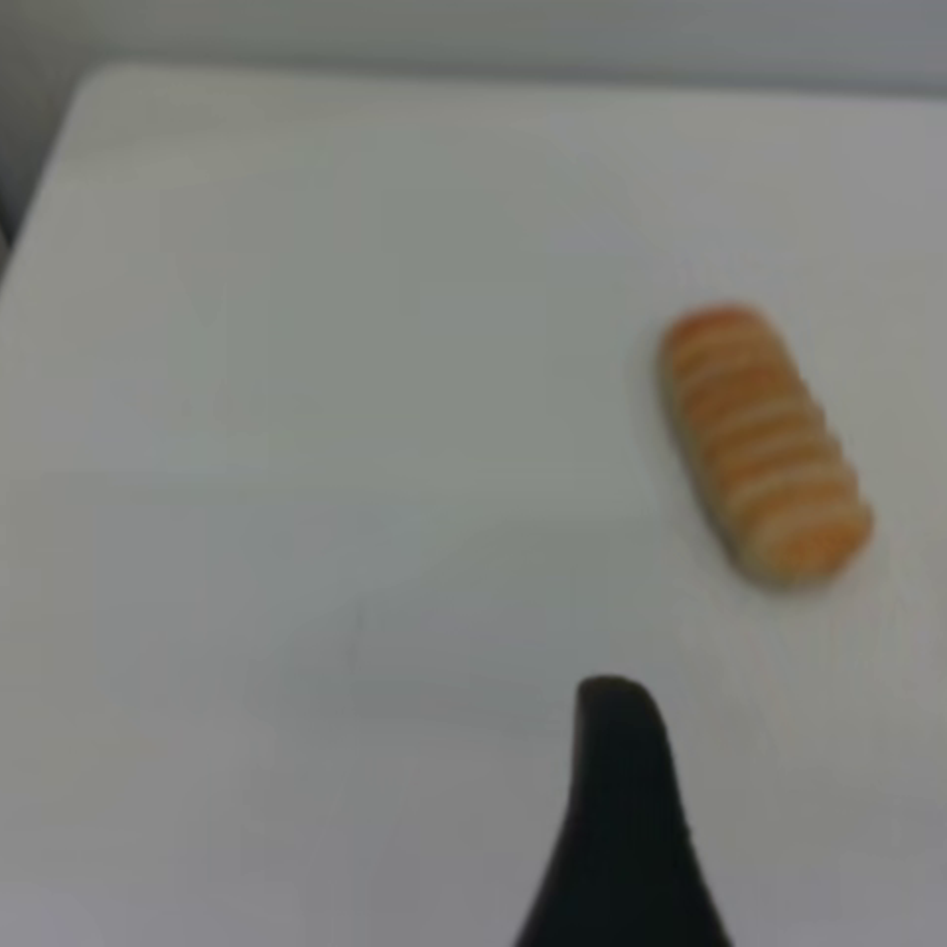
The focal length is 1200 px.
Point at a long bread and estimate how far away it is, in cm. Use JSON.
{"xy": [766, 442], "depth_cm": 53.3}
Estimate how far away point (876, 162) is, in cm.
69.6
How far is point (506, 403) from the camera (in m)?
0.603
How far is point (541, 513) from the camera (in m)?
0.565
